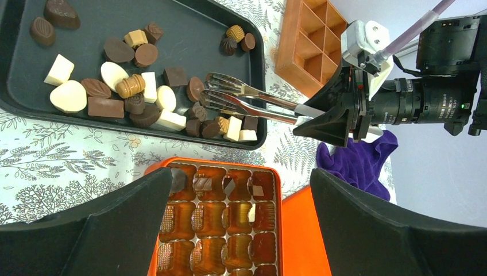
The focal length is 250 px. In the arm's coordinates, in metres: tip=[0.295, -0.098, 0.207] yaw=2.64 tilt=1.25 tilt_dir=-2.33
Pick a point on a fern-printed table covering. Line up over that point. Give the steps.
Fern-printed table covering: at (68, 163)
Spot straight below the gripper: (142, 192)
Error right in the image: about -0.080 m
Error up in the image: about 0.026 m
Image right, in the arm's axes = (cos(yaw), sin(yaw)) = (cos(2.64), sin(2.64)) = (-0.877, 0.481)
Image up, in the arm's axes = (-sin(yaw), cos(yaw)) = (-0.481, -0.877)
Move = error right * image right + error up * image up = -0.080 * (-0.877, 0.481) + 0.026 * (-0.481, -0.877) = (0.058, -0.061) m
Goal = tip + move = (0.295, -0.098) + (0.058, -0.061) = (0.353, -0.159) m
Length of the move = sqrt(0.058^2 + (-0.061)^2) = 0.084 m
Lined up before moving (within 0.02 m)? 0.084 >= 0.02, so no
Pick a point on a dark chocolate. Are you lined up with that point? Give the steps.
Dark chocolate: at (43, 33)
Spot straight below the gripper: (142, 192)
Error right in the image: about -0.126 m
Error up in the image: about 0.157 m
Image right, in the arm's axes = (cos(yaw), sin(yaw)) = (cos(2.64), sin(2.64)) = (-0.877, 0.481)
Image up, in the arm's axes = (-sin(yaw), cos(yaw)) = (-0.481, -0.877)
Move = error right * image right + error up * image up = -0.126 * (-0.877, 0.481) + 0.157 * (-0.481, -0.877) = (0.035, -0.198) m
Goal = tip + move = (0.295, -0.098) + (0.035, -0.198) = (0.330, -0.296) m
Length of the move = sqrt(0.035^2 + (-0.198)^2) = 0.201 m
Lined up (within 0.02 m)? 0.201 >= 0.02, so no
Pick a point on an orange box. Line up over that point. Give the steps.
Orange box: at (203, 264)
Spot straight below the gripper: (142, 192)
Error right in the image: about 0.080 m
Error up in the image: about -0.085 m
Image right, in the arm's axes = (cos(yaw), sin(yaw)) = (cos(2.64), sin(2.64)) = (-0.877, 0.481)
Image up, in the arm's axes = (-sin(yaw), cos(yaw)) = (-0.481, -0.877)
Move = error right * image right + error up * image up = 0.080 * (-0.877, 0.481) + (-0.085) * (-0.481, -0.877) = (-0.029, 0.113) m
Goal = tip + move = (0.295, -0.098) + (-0.029, 0.113) = (0.266, 0.015) m
Length of the move = sqrt((-0.029)^2 + 0.113^2) = 0.117 m
Lined up before moving (within 0.02 m)? 0.117 >= 0.02, so no
